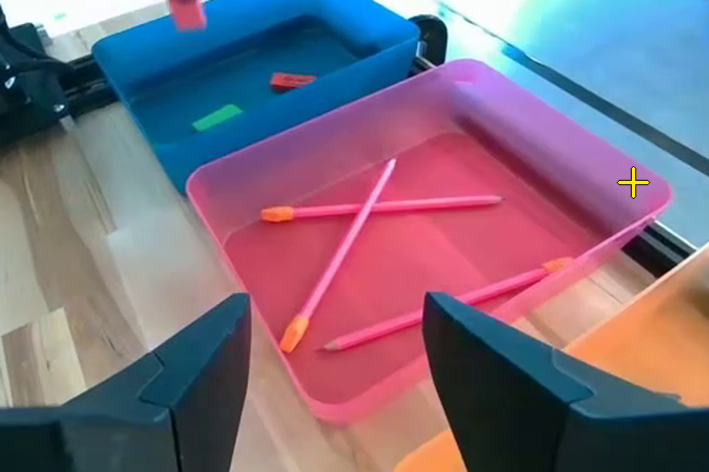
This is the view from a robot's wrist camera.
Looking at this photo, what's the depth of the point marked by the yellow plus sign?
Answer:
29.2 cm.
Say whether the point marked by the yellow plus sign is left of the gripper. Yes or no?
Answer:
No.
